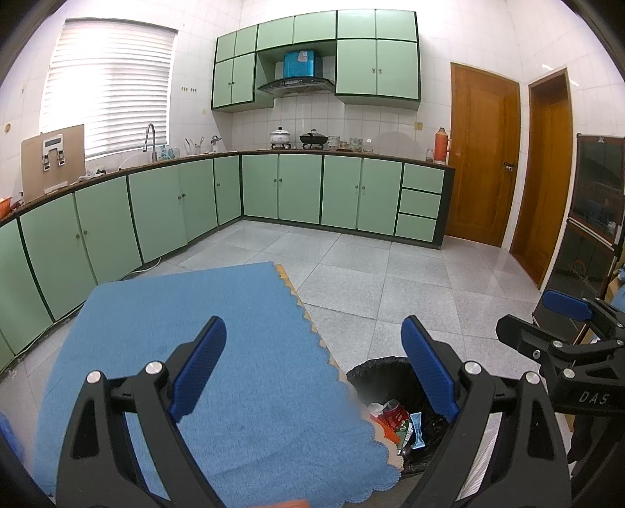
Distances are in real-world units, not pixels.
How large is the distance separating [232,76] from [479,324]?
3.16 m

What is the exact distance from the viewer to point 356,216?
214.7 centimetres

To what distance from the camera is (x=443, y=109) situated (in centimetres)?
188.5

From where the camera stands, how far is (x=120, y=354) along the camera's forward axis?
0.937 feet

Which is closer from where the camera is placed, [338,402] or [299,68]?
[338,402]

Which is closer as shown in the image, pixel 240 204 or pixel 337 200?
pixel 337 200

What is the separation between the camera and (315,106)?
230.8 cm

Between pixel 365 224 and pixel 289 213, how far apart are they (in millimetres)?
755

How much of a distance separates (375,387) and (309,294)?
0.82 meters

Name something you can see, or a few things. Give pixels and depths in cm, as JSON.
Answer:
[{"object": "blue-clothed worktop", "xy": [260, 351], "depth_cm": 34.3}]

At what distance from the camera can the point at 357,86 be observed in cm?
173.6

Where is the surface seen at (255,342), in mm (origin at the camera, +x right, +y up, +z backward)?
(-95, -139, -359)

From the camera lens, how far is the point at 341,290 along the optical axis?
139.7 centimetres

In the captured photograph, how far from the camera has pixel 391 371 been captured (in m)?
0.56

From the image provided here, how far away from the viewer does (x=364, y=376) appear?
21.12 inches

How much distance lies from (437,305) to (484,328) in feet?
1.08

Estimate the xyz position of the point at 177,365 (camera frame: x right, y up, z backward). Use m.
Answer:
(-0.051, -0.041, -0.073)

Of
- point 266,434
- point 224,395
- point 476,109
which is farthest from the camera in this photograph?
point 476,109
